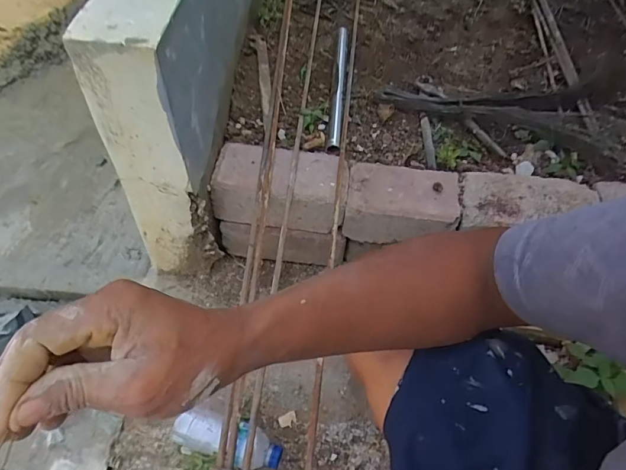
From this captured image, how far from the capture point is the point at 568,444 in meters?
0.355

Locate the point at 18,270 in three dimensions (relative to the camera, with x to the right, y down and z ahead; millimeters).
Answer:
(-535, 65, 779)

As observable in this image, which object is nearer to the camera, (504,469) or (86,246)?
(504,469)

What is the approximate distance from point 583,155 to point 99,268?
2.814 ft

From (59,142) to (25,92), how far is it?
0.232 meters

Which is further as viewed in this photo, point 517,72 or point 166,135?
point 517,72

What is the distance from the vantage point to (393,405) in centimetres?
37.1

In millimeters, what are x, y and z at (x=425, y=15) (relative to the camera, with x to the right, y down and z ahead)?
(272, -533, 1042)

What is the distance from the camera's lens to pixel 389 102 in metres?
0.764

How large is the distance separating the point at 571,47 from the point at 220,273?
867 millimetres

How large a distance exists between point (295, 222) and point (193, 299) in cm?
22.1

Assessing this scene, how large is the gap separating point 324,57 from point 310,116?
0.207m

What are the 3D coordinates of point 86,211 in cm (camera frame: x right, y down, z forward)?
(-44.8, -4.6, 85.0)

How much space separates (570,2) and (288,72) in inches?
32.98

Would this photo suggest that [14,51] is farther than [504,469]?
Yes

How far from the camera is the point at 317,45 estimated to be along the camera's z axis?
87.9 centimetres

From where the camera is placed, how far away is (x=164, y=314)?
233mm

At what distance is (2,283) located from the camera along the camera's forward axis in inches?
30.30

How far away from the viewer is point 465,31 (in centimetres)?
97.8

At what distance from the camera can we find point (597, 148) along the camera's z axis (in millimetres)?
713

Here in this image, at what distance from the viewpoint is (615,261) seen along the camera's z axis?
26.1 cm

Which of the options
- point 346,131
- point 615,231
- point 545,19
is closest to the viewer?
point 615,231

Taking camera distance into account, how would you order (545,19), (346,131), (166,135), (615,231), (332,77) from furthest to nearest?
(545,19), (332,77), (346,131), (166,135), (615,231)
